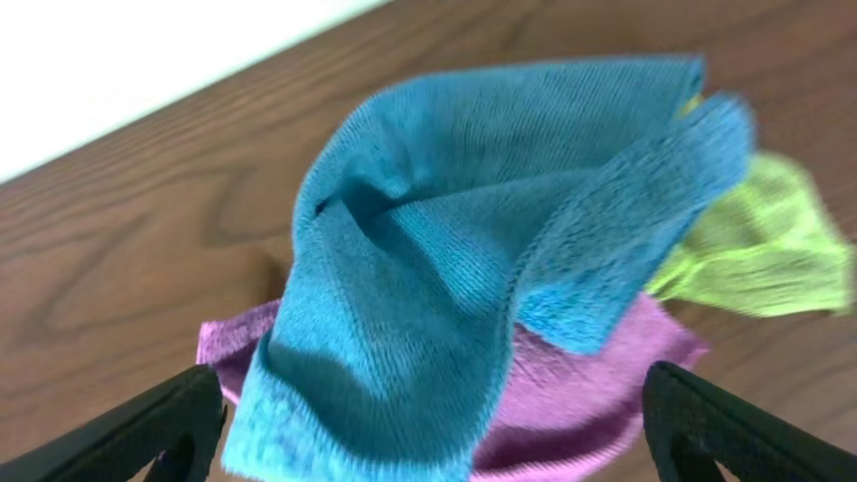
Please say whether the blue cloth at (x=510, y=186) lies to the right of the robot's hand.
Yes
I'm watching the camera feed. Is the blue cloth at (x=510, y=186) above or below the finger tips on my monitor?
Above.
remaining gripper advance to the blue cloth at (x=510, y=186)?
9.0 centimetres forward.
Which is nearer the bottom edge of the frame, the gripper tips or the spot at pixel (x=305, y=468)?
The spot at pixel (x=305, y=468).
